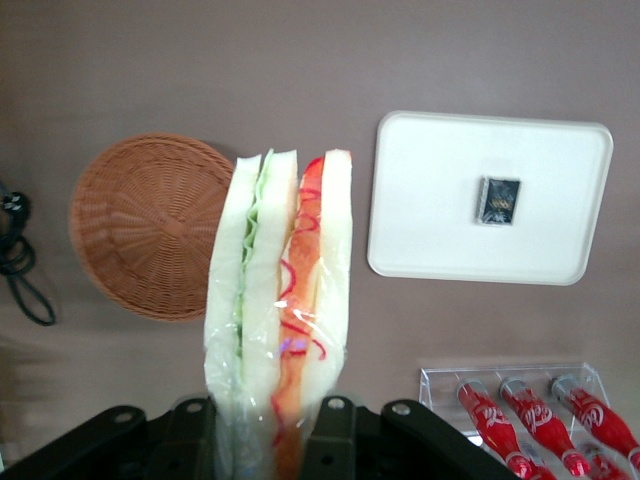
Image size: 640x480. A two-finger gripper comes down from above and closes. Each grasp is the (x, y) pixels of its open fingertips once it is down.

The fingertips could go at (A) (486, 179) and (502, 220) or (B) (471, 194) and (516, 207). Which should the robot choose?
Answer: B

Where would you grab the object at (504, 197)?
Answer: [[495, 172], [495, 225]]

